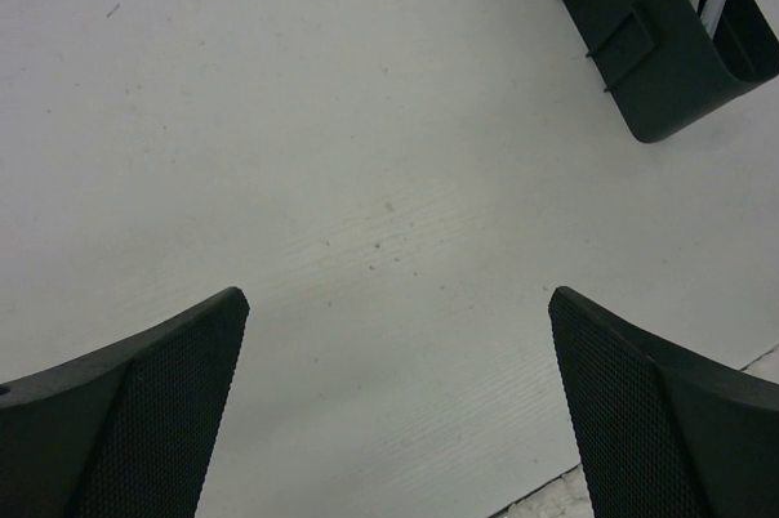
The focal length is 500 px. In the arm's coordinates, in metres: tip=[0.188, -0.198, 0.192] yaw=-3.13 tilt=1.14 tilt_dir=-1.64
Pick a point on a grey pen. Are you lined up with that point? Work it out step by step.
Grey pen: pixel (712, 12)
Spot straight below the gripper: (353, 360)
Gap right in the picture ≈ 0.224 m
Gap up in the picture ≈ 0.225 m
Picture right, in the arm's axes = (cos(yaw), sin(yaw)) = (cos(-3.13), sin(-3.13)) = (-1.000, -0.012)
Picture up, in the arm's axes = (-sin(yaw), cos(yaw)) = (0.012, -1.000)
Move = gap right × picture right + gap up × picture up = 0.224 × (-1.000, -0.012) + 0.225 × (0.012, -1.000) = (-0.221, -0.228) m
Target = tip + move = (0.188, -0.198) + (-0.221, -0.228) = (-0.033, -0.426) m
Length of the move = √((-0.221)² + (-0.228)²) = 0.318 m
Lined up (within 0.02 m)? 0.318 ≥ 0.02, so no
